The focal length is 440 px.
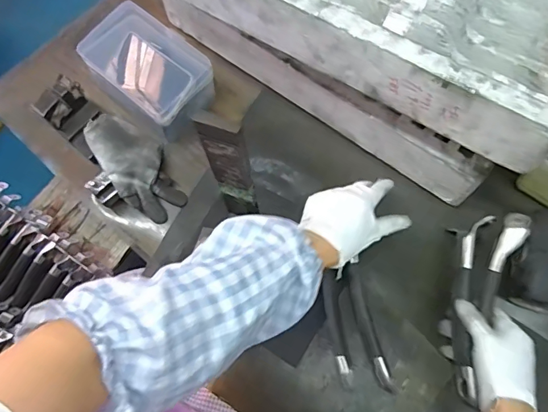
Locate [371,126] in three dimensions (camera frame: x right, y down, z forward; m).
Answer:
(0.129, -0.105, 0.587)

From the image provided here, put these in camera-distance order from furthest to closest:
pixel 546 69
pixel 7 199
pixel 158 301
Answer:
pixel 7 199, pixel 546 69, pixel 158 301

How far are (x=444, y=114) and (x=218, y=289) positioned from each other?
0.925 ft

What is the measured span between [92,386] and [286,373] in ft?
0.921

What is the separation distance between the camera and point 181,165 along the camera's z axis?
0.660 m

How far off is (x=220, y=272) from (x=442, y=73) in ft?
0.905

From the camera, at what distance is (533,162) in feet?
1.404

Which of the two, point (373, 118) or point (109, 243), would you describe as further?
point (109, 243)

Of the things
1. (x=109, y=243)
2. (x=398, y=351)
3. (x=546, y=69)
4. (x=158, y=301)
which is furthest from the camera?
(x=109, y=243)

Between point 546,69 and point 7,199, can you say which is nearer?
point 546,69

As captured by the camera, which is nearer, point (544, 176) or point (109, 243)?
point (544, 176)

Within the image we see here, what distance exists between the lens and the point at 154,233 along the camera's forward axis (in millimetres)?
617

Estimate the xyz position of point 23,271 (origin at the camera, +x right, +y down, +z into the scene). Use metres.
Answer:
(-0.466, 0.121, 0.828)

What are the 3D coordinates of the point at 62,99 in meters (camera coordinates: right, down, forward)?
(-0.295, -0.149, 0.621)

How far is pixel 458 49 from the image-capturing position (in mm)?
458

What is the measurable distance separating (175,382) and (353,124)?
15.98 inches

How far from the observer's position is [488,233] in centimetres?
57.2

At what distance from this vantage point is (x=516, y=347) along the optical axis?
0.451 meters

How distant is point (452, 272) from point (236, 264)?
0.317 metres

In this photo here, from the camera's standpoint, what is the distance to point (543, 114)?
0.390 m

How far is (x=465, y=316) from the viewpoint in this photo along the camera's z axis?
0.488m

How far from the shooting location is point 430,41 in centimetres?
44.2

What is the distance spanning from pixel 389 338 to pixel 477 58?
0.338m
